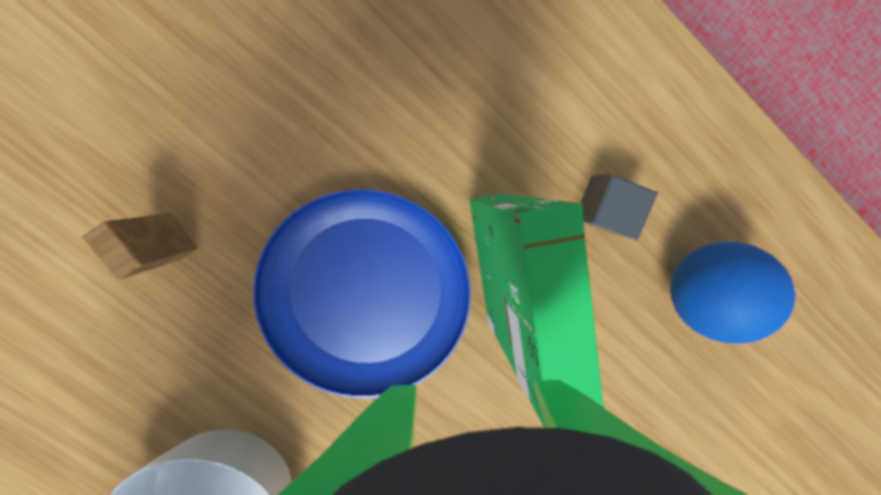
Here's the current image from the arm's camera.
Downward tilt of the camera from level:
80°
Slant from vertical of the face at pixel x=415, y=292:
90°
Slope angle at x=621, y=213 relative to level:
0°
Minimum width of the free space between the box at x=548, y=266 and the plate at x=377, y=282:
0.4 in
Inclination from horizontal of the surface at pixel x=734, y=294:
36°
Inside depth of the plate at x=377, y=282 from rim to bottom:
0.5 in
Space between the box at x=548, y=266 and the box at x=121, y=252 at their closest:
7.3 in
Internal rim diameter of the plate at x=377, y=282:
5.5 in
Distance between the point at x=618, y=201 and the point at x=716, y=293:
3.1 in
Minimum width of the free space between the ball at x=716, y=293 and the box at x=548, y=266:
3.9 in
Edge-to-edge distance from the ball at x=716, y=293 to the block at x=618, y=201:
1.5 in
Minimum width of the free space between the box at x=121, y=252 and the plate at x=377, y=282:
1.7 in
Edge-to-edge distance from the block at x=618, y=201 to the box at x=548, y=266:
1.9 in
